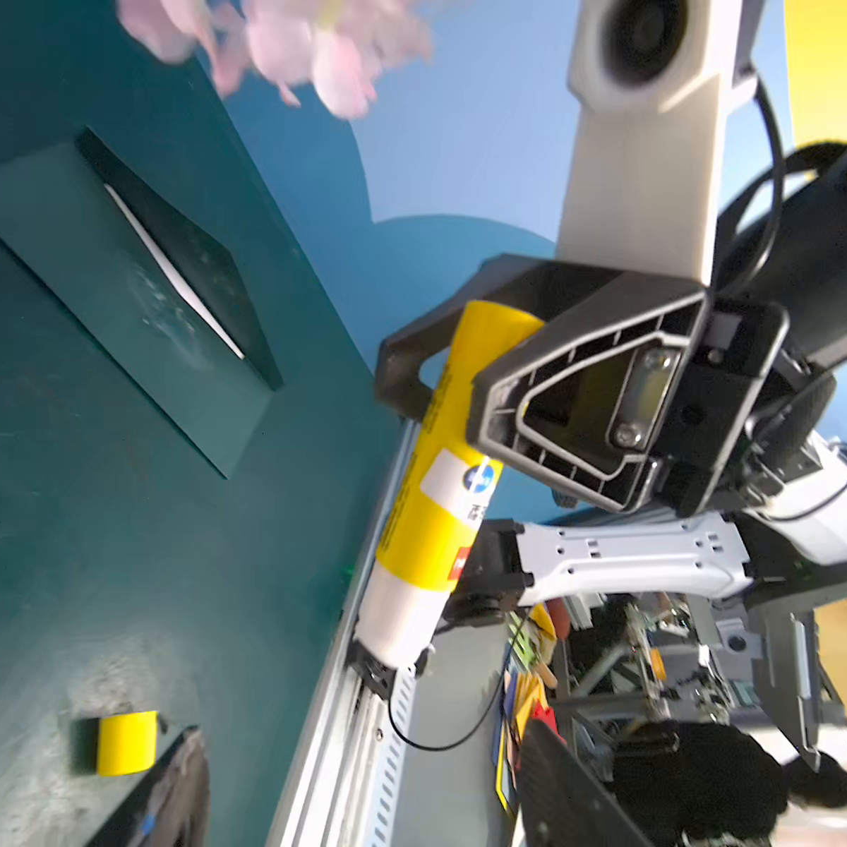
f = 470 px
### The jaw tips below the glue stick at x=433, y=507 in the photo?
yes

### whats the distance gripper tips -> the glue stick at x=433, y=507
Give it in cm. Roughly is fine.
5

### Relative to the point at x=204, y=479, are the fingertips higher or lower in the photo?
lower

